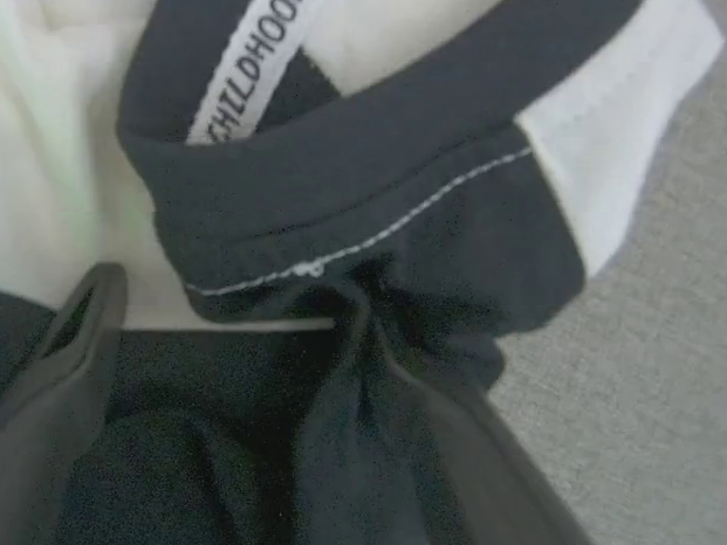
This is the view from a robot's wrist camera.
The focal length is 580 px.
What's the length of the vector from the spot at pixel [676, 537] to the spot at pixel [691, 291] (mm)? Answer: 71 millimetres
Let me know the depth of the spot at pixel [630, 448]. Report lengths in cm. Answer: Its depth is about 18.4 centimetres.
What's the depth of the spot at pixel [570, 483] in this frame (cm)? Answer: The depth is 17.8 centimetres.
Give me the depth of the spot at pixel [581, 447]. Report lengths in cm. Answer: The depth is 17.8 centimetres.
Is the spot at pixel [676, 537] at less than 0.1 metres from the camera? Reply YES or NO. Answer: NO.
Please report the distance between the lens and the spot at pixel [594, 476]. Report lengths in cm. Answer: Roughly 18.0 centimetres.
